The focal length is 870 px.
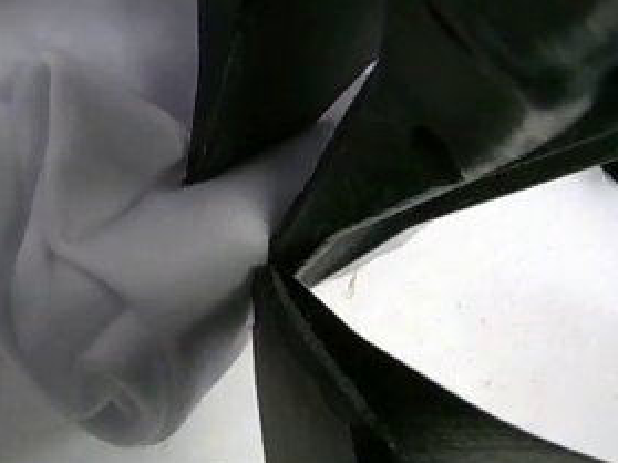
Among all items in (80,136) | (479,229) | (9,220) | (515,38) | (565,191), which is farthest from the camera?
(565,191)

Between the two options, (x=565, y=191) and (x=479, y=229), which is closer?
(x=479, y=229)

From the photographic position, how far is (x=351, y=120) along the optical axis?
0.113m

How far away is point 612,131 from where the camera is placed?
0.131 m

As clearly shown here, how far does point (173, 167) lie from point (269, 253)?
0.076 feet

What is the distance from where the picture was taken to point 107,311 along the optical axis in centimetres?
13.4

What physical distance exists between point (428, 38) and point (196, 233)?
0.071 metres

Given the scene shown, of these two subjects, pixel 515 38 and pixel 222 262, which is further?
pixel 222 262

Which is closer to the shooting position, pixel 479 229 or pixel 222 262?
pixel 222 262

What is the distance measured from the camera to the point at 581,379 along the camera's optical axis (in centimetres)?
32.5

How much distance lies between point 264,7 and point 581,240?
222 mm

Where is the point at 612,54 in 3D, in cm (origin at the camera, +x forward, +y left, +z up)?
(5.9, -1.9, 1.1)

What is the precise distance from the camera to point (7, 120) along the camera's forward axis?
160 mm

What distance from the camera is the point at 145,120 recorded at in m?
0.150

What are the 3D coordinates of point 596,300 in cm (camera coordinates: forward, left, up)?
(32.7, -9.9, -2.3)

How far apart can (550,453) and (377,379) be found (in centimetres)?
2.3

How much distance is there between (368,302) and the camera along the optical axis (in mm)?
241

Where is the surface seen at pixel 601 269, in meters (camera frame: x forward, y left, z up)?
(0.327, -0.101, -0.013)

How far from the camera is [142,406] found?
135 mm

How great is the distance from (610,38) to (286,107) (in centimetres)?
9.9

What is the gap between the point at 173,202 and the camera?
147mm

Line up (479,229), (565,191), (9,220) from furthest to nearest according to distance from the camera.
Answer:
(565,191) → (479,229) → (9,220)

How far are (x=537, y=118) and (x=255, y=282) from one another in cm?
8.2
